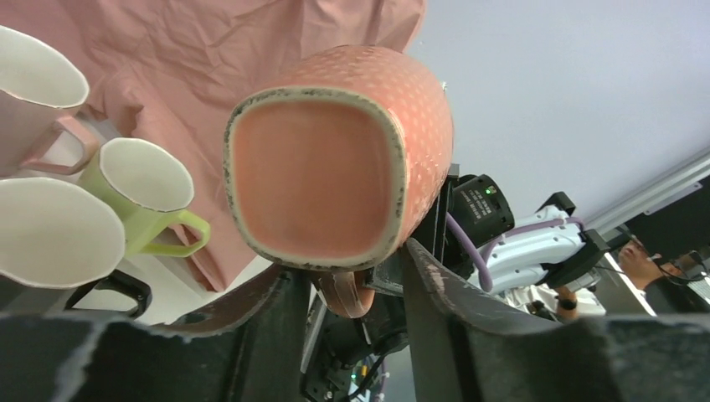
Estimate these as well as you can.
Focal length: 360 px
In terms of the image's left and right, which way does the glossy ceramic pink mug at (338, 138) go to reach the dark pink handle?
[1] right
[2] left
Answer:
2
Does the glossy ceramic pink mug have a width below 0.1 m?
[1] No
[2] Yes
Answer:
2
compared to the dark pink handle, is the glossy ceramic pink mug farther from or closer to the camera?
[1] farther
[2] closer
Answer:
2
